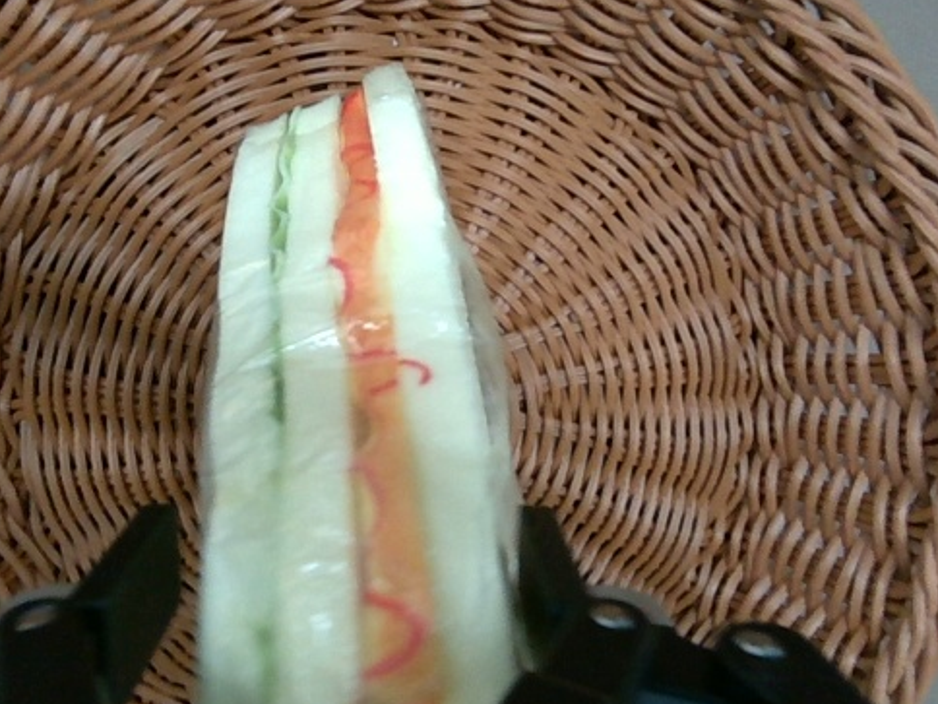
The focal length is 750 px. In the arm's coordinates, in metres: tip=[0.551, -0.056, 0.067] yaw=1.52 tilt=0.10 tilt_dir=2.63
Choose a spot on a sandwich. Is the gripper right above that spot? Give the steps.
Sandwich: at (365, 439)
Going straight down, the gripper lands at: (352, 534)
Offset right in the image: about 0.004 m
Offset up in the image: about 0.027 m
Image right, in the arm's axes = (cos(yaw), sin(yaw)) = (cos(1.52), sin(1.52)) = (0.051, 0.999)
Image up, in the arm's axes = (-sin(yaw), cos(yaw)) = (-0.999, 0.051)
Move = offset right * image right + offset up * image up = 0.004 * (0.051, 0.999) + 0.027 * (-0.999, 0.051) = (-0.027, 0.005) m
New position = tip + move = (0.551, -0.056) + (-0.027, 0.005) = (0.524, -0.051) m
Length of the move = sqrt((-0.027)^2 + 0.005^2) = 0.027 m
Lined up (within 0.02 m)? 0.027 >= 0.02, so no
